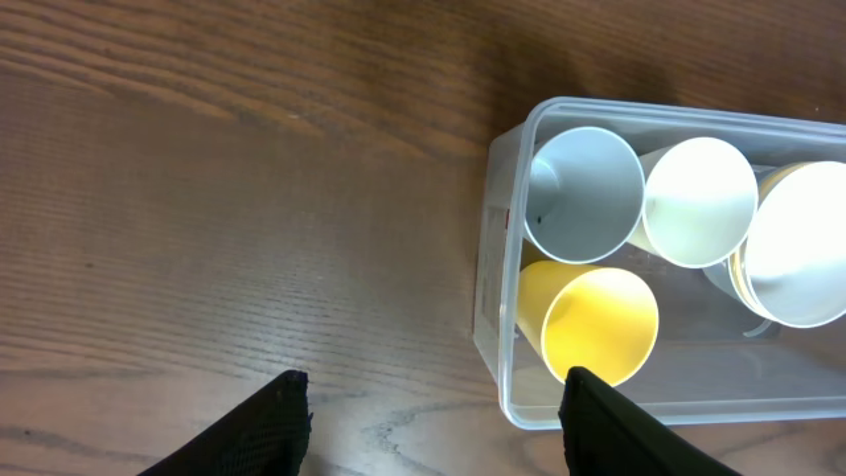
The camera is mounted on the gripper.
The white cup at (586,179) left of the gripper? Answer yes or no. No.
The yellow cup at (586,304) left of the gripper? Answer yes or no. No.
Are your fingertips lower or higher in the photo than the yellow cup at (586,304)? Lower.
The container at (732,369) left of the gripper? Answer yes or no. No.
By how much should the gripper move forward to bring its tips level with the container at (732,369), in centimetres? 20.9 cm.
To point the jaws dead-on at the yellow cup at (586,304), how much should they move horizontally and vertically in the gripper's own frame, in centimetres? Right by 11.3 cm, then down by 10.4 cm.
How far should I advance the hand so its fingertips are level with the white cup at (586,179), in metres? 0.206 m.
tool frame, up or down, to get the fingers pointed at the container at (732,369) Down.
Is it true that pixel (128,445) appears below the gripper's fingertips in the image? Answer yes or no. Yes.
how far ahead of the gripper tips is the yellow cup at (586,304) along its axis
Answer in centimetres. 18.1 cm.
